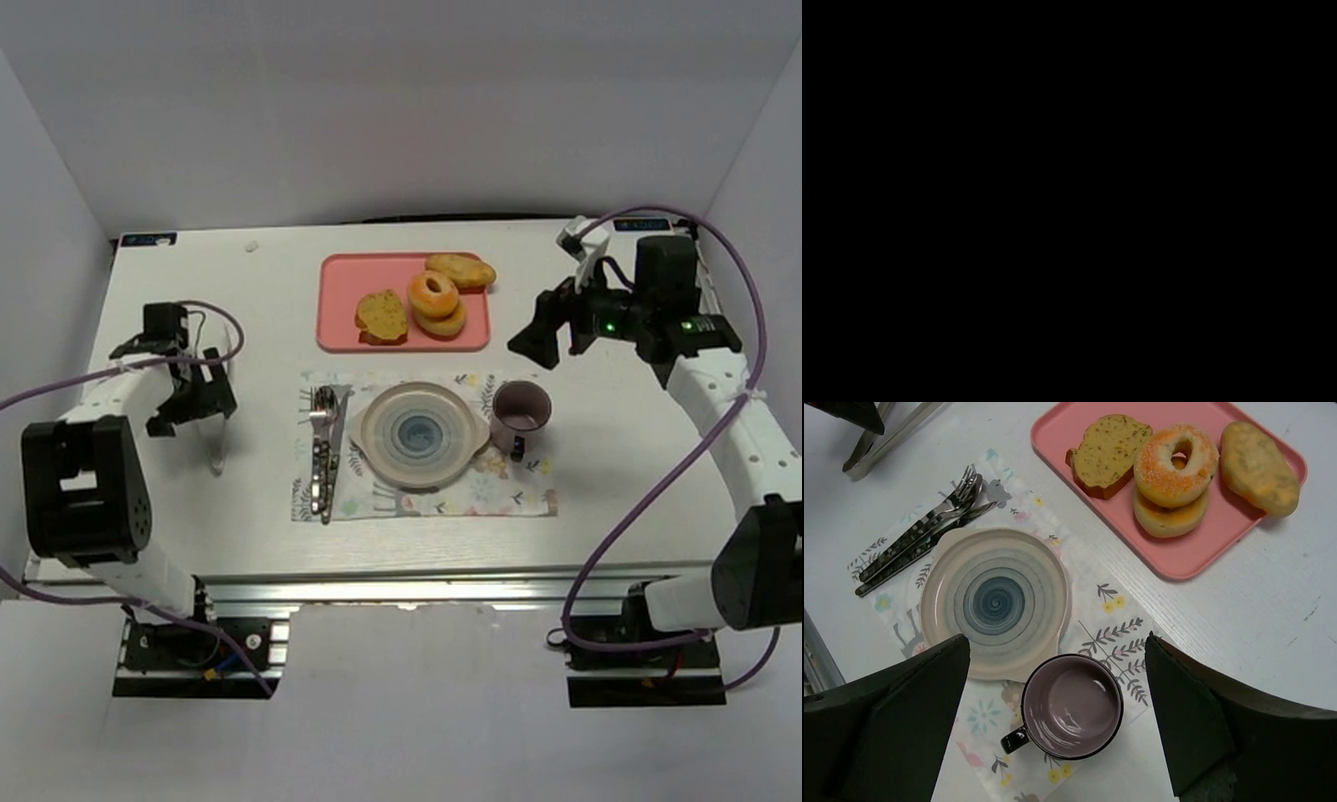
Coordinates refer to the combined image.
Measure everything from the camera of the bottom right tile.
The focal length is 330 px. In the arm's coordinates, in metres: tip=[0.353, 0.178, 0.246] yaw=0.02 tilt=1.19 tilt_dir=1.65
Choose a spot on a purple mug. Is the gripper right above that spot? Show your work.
Purple mug: at (1072, 706)
Where the gripper would land: (1092, 680)
Offset right in the image: about -0.024 m
Offset up in the image: about -0.029 m
Image right, in the arm's axes = (cos(yaw), sin(yaw)) = (cos(0.02), sin(0.02)) = (1.000, 0.020)
Image up, in the arm's axes = (-sin(yaw), cos(yaw)) = (-0.020, 1.000)
Move = offset right * image right + offset up * image up = -0.024 * (1.000, 0.020) + (-0.029) * (-0.020, 1.000) = (-0.023, -0.029) m
Goal = tip + move = (0.353, 0.178) + (-0.023, -0.029) = (0.330, 0.149) m
Distance to move = sqrt((-0.023)^2 + (-0.029)^2) = 0.037 m
Lined up (within 0.02 m)? 0.037 >= 0.02, so no
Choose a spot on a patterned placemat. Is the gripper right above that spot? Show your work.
Patterned placemat: at (1112, 639)
Where the gripper would land: (1092, 680)
Offset right in the image: about 0.022 m
Offset up in the image: about 0.045 m
Image right, in the arm's axes = (cos(yaw), sin(yaw)) = (cos(0.02), sin(0.02)) = (1.000, 0.020)
Image up, in the arm's axes = (-sin(yaw), cos(yaw)) = (-0.020, 1.000)
Move = offset right * image right + offset up * image up = 0.022 * (1.000, 0.020) + 0.045 * (-0.020, 1.000) = (0.021, 0.045) m
Goal = tip + move = (0.353, 0.178) + (0.021, 0.045) = (0.374, 0.223) m
Distance to move = sqrt(0.021^2 + 0.045^2) = 0.050 m
Lined up (within 0.02 m)? 0.050 >= 0.02, so no
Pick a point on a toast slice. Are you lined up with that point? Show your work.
Toast slice: at (1108, 451)
Where the gripper would land: (1092, 680)
Offset right in the image: about 0.026 m
Offset up in the image: about 0.277 m
Image right, in the arm's axes = (cos(yaw), sin(yaw)) = (cos(0.02), sin(0.02)) = (1.000, 0.020)
Image up, in the arm's axes = (-sin(yaw), cos(yaw)) = (-0.020, 1.000)
Move = offset right * image right + offset up * image up = 0.026 * (1.000, 0.020) + 0.277 * (-0.020, 1.000) = (0.020, 0.278) m
Goal = tip + move = (0.353, 0.178) + (0.020, 0.278) = (0.373, 0.456) m
Distance to move = sqrt(0.020^2 + 0.278^2) = 0.279 m
Lined up (within 0.02 m)? 0.279 >= 0.02, so no
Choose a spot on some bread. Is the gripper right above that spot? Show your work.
Bread: at (1176, 453)
Where the gripper would land: (1092, 680)
Offset right in the image: about 0.102 m
Offset up in the image: about 0.246 m
Image right, in the arm's axes = (cos(yaw), sin(yaw)) = (cos(0.02), sin(0.02)) = (1.000, 0.020)
Image up, in the arm's axes = (-sin(yaw), cos(yaw)) = (-0.020, 1.000)
Move = offset right * image right + offset up * image up = 0.102 * (1.000, 0.020) + 0.246 * (-0.020, 1.000) = (0.097, 0.248) m
Goal = tip + move = (0.353, 0.178) + (0.097, 0.248) = (0.450, 0.426) m
Distance to move = sqrt(0.097^2 + 0.248^2) = 0.266 m
Lined up (within 0.02 m)? 0.266 >= 0.02, so no
